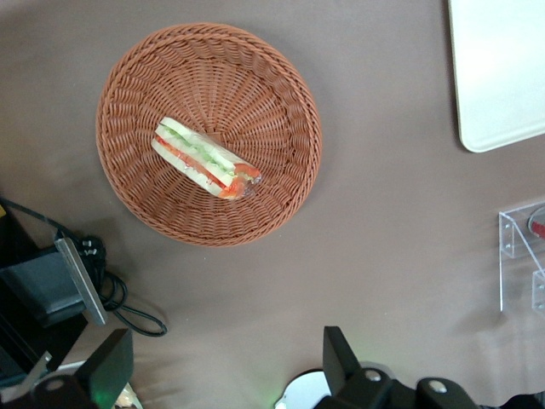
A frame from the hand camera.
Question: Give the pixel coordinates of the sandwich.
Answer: x=205, y=159

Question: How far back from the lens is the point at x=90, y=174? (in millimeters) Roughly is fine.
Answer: 492

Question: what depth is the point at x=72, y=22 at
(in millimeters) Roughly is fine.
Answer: 419

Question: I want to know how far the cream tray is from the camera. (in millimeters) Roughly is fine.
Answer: 468

